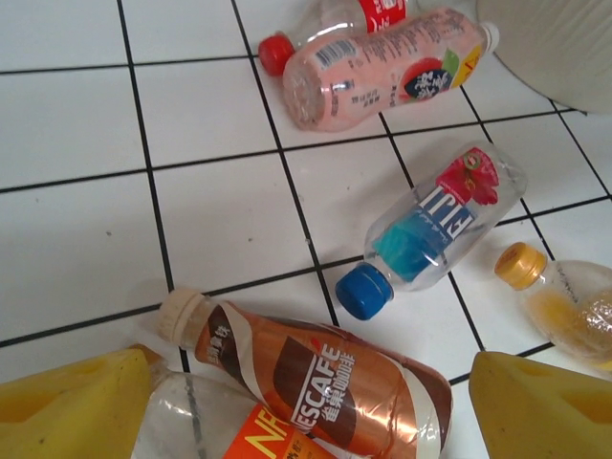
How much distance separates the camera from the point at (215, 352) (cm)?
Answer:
about 20.4 centimeters
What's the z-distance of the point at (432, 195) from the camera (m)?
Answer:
about 0.246 meters
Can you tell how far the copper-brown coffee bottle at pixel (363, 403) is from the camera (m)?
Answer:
about 0.186 meters
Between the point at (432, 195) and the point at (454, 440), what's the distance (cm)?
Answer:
about 16.0 centimeters
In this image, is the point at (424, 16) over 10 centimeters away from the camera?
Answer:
yes
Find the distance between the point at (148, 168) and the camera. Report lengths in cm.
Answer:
about 27.3 centimeters
